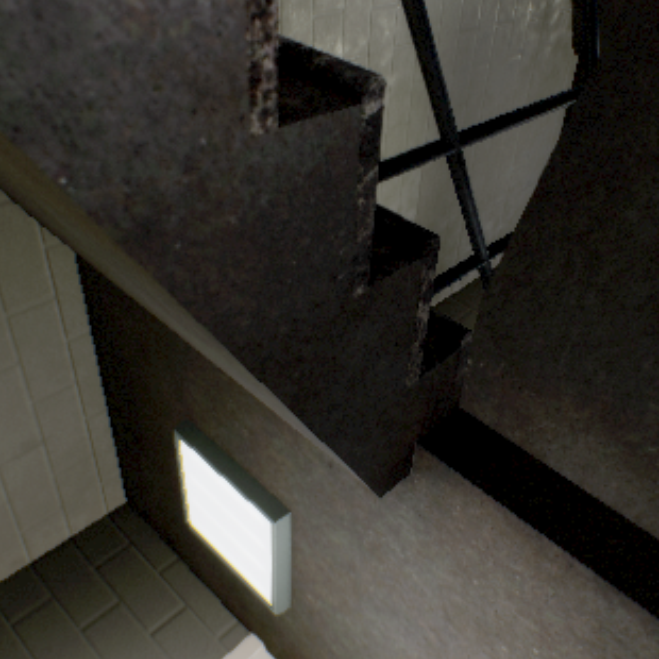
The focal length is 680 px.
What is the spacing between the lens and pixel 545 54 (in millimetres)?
3973

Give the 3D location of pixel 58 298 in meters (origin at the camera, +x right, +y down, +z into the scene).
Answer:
(-0.92, -0.12, 2.50)

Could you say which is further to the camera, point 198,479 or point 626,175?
point 198,479

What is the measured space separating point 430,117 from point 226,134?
298cm

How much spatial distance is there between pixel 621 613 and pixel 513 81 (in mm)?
3369

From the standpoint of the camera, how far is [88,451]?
2.97 m

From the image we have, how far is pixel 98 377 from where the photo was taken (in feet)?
9.21

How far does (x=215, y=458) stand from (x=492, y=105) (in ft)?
8.83

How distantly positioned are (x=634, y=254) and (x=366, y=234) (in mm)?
540

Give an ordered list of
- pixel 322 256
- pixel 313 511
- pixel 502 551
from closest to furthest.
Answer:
pixel 322 256
pixel 502 551
pixel 313 511

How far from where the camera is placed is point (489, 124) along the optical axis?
1151 millimetres

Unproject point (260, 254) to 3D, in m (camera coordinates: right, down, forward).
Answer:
(-0.08, -0.09, 0.84)

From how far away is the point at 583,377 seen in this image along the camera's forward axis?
1.25 metres

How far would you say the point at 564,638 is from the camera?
4.52 feet

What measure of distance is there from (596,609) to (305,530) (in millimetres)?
972

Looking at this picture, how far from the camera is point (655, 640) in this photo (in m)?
1.19

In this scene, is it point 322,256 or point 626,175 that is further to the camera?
point 626,175

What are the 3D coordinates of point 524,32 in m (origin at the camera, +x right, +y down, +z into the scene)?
(1.13, -1.71, 3.70)

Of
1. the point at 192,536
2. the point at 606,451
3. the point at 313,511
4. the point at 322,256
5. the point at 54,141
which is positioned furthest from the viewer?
the point at 192,536

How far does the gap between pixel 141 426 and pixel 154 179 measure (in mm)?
2161

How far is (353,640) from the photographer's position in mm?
2136

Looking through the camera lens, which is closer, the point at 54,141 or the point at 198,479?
the point at 54,141

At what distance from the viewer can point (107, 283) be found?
236 centimetres
